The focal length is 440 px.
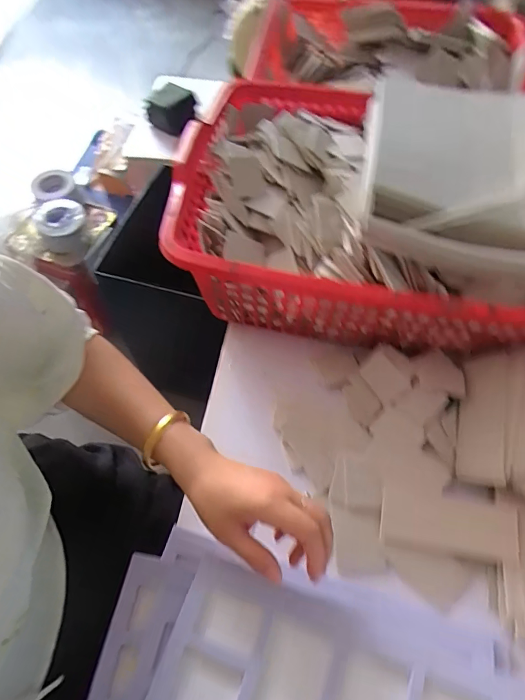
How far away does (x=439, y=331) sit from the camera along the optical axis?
50.9 centimetres

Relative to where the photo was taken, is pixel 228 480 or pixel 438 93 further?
pixel 438 93

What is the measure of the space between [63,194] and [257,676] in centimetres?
124.9

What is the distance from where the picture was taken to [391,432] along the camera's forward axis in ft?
1.691

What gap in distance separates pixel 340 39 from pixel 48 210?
84.7 cm

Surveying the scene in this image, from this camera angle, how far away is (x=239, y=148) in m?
0.585

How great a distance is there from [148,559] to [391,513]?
25.8 centimetres

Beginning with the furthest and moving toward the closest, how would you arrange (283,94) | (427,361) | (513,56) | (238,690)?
(513,56), (283,94), (427,361), (238,690)

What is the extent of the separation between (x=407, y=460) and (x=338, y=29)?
2.671 ft

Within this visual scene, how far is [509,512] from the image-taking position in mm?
461

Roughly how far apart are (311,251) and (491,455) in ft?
0.997

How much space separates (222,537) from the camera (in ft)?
1.234

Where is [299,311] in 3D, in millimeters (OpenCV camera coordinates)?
(44, -46, 526)

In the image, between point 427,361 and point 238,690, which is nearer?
point 238,690

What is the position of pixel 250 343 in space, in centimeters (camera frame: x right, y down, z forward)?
(-1.6, -0.8, 59.7)

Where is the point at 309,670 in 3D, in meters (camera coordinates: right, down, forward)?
(0.039, 0.266, 0.369)

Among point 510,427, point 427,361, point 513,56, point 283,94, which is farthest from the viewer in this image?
point 513,56

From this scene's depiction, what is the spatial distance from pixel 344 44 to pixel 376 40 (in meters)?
0.084

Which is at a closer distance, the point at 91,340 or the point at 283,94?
the point at 91,340

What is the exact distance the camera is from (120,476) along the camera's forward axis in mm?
566

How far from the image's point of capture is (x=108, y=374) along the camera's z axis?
17.17 inches

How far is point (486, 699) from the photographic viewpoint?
1.192 feet

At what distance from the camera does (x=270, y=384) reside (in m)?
0.565
